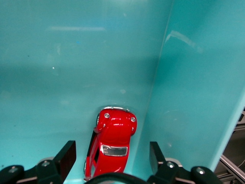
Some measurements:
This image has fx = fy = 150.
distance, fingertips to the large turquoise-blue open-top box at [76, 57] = 10 centimeters
